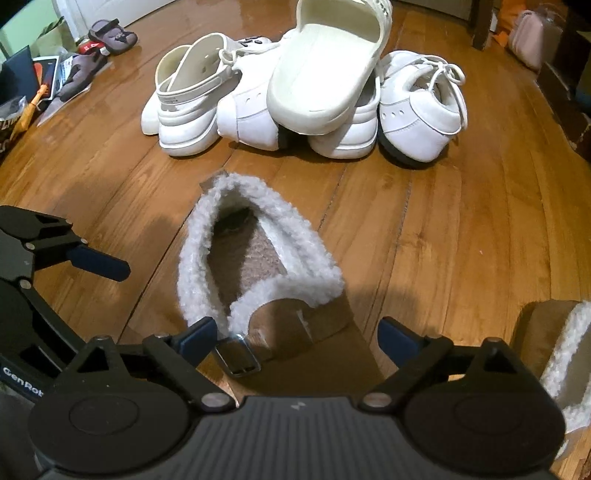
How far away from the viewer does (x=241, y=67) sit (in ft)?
0.860

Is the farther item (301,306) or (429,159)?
(429,159)

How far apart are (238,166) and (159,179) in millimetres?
105

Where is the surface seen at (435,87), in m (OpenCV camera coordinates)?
(0.158, -0.193, 0.247)

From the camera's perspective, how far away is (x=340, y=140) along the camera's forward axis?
0.867ft

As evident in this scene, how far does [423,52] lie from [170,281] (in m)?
0.662

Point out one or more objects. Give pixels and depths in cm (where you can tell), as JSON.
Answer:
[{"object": "slide", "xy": [314, 92], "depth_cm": 21.8}, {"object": "matching slipper", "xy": [554, 355]}]

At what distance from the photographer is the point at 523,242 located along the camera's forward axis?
236 millimetres

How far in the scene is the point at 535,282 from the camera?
0.702 feet

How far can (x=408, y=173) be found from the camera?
284 millimetres

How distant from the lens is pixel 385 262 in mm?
239

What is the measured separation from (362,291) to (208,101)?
0.895 ft

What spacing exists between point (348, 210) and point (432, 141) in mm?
114

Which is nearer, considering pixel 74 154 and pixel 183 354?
pixel 183 354

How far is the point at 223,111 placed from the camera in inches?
10.11

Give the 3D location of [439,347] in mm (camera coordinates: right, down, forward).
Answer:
(47, 31, 81)

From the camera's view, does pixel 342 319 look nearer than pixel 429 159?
Yes

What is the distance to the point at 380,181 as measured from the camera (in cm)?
28.0
